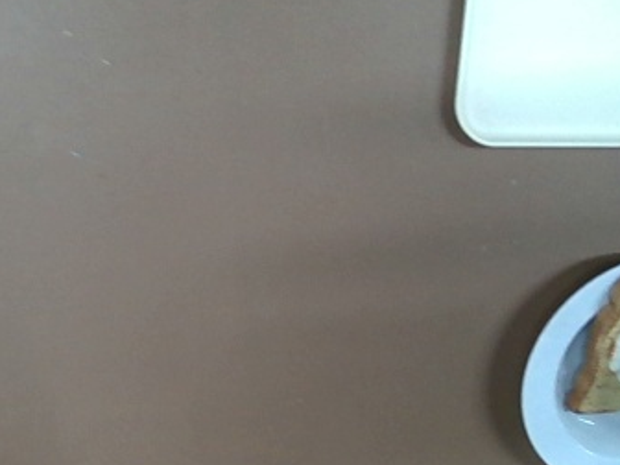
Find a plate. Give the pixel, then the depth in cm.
(604, 449), 64.3 centimeters

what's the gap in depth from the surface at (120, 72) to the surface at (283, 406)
8.1 centimeters.

